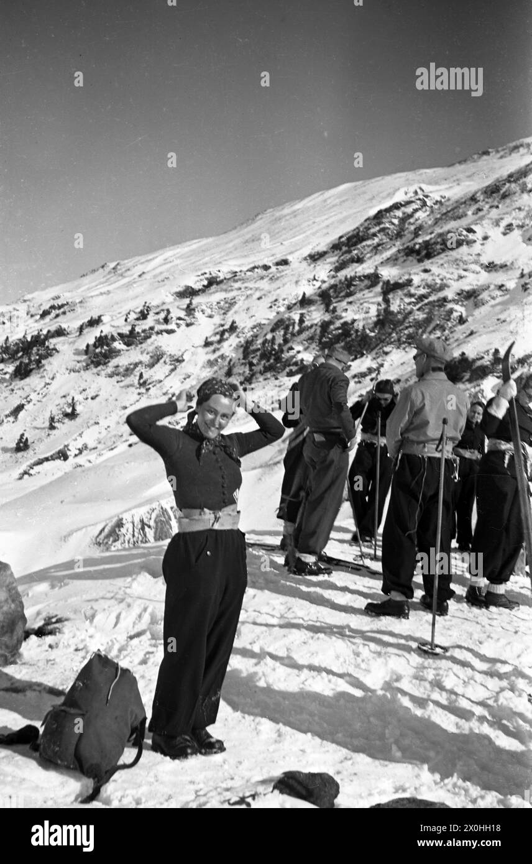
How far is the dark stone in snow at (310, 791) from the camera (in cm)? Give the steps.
Opposite edges: (280, 775), (338, 796)
True span ≈ 25.1 cm
Span in the image = √((338 - 280)² + (796 - 775)²) = 62 px
Focal length ≈ 700 px
Depth = focal length · true span / span in the image = 700 · 25.1 / 62 = 283.4 cm
